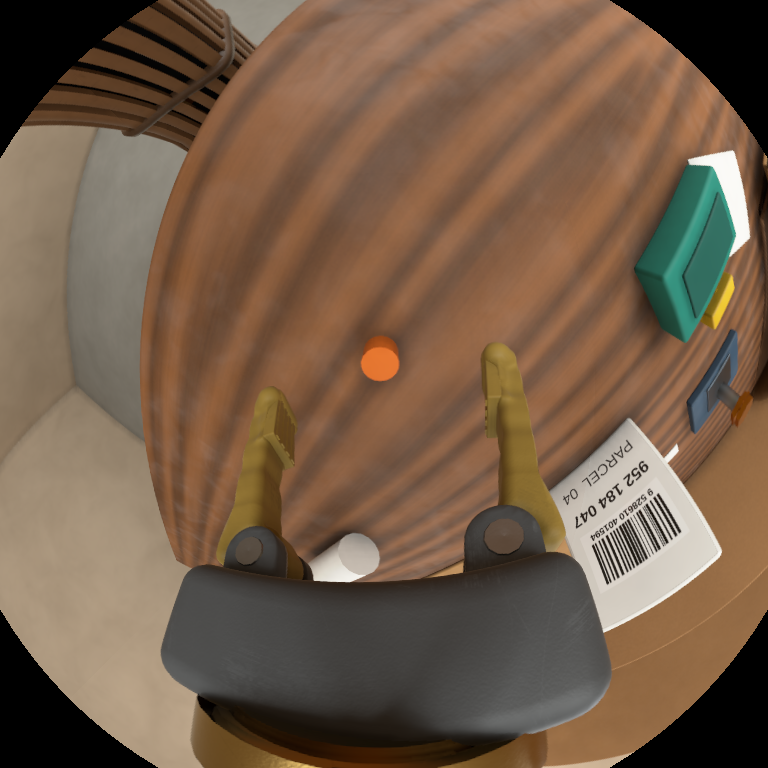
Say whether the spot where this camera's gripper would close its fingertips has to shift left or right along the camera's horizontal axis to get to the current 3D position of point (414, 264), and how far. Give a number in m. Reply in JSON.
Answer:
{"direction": "right", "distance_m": 0.018}

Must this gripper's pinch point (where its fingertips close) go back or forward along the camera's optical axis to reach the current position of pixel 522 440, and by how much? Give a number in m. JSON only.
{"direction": "back", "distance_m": 0.063}

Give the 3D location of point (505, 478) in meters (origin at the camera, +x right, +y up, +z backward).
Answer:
(0.033, -0.026, -0.065)

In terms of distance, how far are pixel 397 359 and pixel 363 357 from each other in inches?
0.77

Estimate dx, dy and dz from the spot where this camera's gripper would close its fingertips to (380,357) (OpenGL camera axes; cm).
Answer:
(-0.1, 1.7, -1.7)

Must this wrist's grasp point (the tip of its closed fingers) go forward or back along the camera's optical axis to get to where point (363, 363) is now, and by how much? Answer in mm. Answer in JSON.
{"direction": "forward", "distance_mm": 19}

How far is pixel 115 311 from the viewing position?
850 millimetres

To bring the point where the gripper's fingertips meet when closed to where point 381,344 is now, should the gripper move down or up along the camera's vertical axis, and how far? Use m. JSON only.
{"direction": "up", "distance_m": 0.024}

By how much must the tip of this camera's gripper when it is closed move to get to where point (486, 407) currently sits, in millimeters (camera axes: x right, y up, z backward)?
(41, -7, 38)

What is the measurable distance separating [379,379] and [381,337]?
26 mm

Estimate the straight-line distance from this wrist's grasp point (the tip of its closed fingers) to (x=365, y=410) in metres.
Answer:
0.063

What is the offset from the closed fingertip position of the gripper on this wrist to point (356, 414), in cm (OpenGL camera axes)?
(-1.9, -2.1, -6.1)

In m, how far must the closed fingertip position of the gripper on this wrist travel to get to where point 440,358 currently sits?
0.056

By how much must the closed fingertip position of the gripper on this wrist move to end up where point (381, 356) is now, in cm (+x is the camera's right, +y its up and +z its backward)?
(0.0, 1.7, -1.6)

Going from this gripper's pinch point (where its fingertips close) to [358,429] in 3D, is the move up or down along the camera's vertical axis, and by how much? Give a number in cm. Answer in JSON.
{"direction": "down", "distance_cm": 3.3}

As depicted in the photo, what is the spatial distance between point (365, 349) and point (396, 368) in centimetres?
2.2

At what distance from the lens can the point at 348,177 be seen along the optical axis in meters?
0.115

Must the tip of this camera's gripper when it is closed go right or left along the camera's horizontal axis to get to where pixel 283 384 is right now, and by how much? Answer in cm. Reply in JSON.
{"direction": "left", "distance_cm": 7.1}

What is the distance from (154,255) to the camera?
0.129m

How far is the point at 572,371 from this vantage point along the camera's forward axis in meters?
0.174
